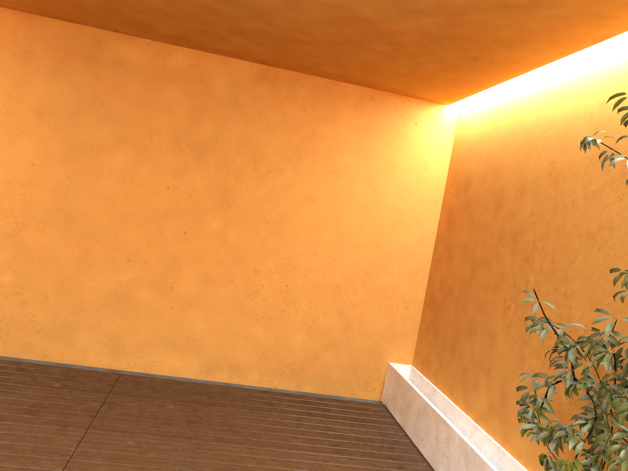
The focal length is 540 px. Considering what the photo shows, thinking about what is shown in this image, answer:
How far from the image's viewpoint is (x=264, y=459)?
3.73 metres

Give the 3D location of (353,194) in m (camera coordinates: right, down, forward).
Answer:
(0.38, -0.39, 5.24)

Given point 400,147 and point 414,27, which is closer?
point 414,27

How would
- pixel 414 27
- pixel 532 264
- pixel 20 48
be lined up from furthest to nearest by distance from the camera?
pixel 20 48
pixel 532 264
pixel 414 27

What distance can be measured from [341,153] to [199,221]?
4.89ft

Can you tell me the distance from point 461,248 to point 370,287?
39.4 inches

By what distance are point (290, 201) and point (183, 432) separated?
2243 millimetres

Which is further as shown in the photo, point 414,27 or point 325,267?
point 325,267

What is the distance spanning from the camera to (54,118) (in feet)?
15.7

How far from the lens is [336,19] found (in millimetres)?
3533

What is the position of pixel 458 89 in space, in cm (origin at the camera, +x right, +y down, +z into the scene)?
(125, -126, 470)

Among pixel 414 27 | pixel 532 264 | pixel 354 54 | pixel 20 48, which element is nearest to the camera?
pixel 414 27

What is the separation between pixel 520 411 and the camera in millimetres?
2755

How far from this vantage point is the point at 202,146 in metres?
4.99

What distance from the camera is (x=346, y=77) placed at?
4.95m

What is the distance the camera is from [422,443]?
4317 millimetres

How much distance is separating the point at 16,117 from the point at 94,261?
1.41 meters

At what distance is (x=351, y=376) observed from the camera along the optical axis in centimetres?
537

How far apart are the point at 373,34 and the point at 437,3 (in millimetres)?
726

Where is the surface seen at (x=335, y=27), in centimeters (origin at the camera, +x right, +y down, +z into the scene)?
(15, -141, 369)

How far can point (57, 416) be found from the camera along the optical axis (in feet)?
12.6

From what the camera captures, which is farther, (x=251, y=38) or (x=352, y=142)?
(x=352, y=142)

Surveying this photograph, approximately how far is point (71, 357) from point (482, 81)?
429 centimetres
